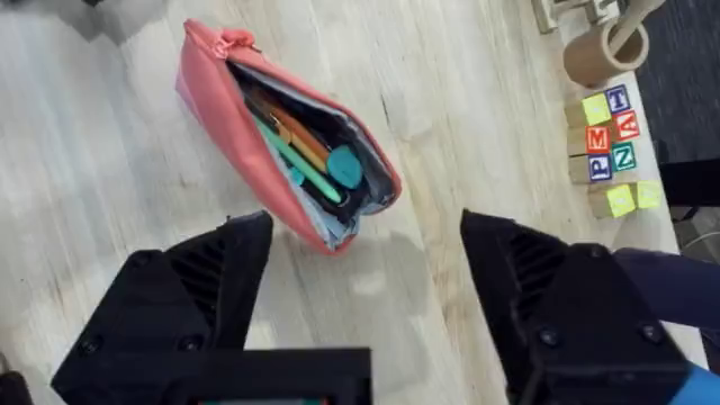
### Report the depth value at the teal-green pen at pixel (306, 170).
That's 37.3cm.

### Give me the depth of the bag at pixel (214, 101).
Maybe 32.4cm.

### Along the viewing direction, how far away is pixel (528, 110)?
46.3cm.

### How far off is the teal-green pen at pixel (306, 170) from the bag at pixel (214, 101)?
9.7cm

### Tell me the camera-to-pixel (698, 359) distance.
The camera is 50.0cm from pixel (698, 359).

